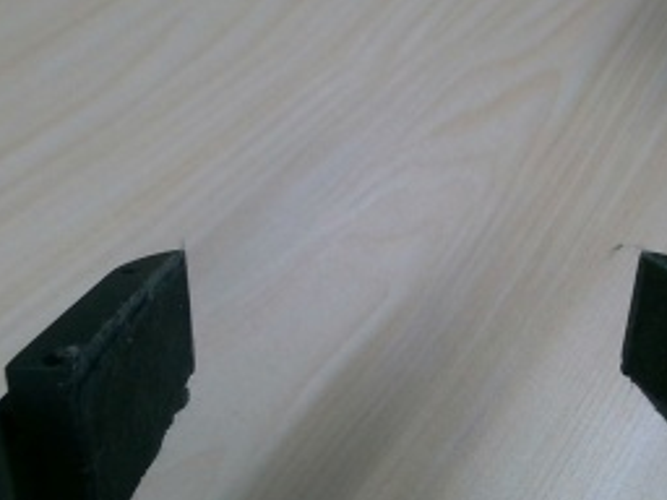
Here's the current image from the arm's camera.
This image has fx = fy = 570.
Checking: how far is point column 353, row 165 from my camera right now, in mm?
210
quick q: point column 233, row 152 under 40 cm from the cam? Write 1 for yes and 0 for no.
1
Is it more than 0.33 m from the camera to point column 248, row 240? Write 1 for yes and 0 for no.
0
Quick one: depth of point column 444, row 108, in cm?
22.5
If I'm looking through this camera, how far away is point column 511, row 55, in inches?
9.4
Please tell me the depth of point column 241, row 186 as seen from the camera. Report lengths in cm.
20.5
